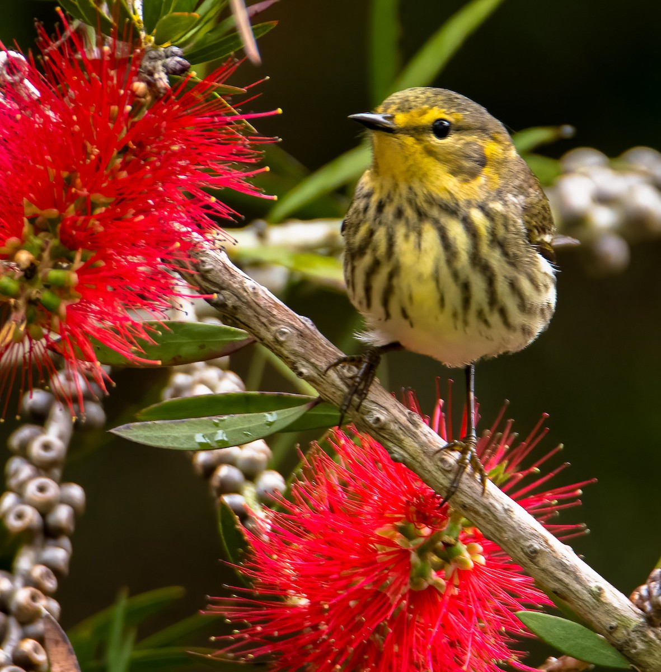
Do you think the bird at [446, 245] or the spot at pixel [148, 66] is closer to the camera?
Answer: The spot at pixel [148, 66]
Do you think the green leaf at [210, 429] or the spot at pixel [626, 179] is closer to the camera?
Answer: The green leaf at [210, 429]
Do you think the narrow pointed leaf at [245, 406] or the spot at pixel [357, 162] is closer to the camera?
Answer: The narrow pointed leaf at [245, 406]
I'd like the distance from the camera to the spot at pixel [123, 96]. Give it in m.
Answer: About 0.246 m
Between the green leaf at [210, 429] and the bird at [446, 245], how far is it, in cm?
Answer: About 6.8 cm
